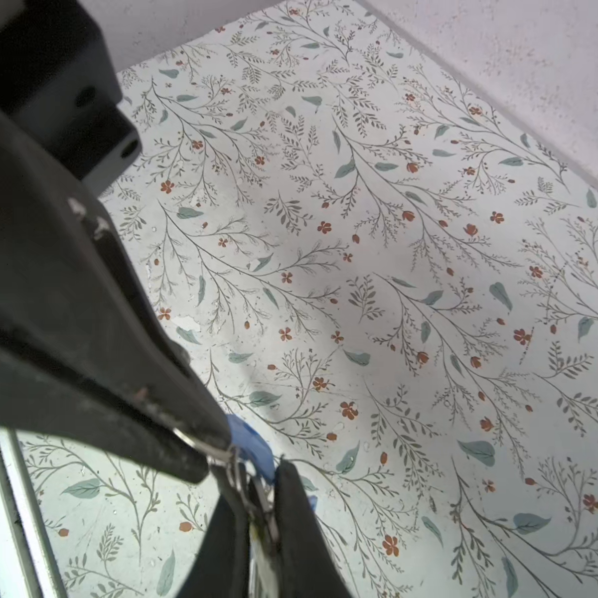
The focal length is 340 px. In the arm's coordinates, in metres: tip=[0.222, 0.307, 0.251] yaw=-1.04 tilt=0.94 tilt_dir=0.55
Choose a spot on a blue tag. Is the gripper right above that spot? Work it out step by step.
Blue tag: at (255, 443)
Going straight down, the gripper lands at: (261, 481)
Offset right in the image ≈ -0.001 m
Offset up in the image ≈ 0.009 m
Image right, in the arm's axes = (cos(yaw), sin(yaw)) = (cos(-1.04), sin(-1.04)) = (0.506, -0.862)
Image up, in the arm's axes = (-sin(yaw), cos(yaw)) = (0.862, 0.506)
Move = offset right × image right + offset up × image up = -0.001 × (0.506, -0.862) + 0.009 × (0.862, 0.506) = (0.007, 0.005) m
New position = tip + move = (0.222, 0.307) + (0.007, 0.005) = (0.229, 0.312) m
Length of the move = √(0.007² + 0.005²) = 0.009 m
Lined up (within 0.02 m)? 0.009 < 0.02, so yes
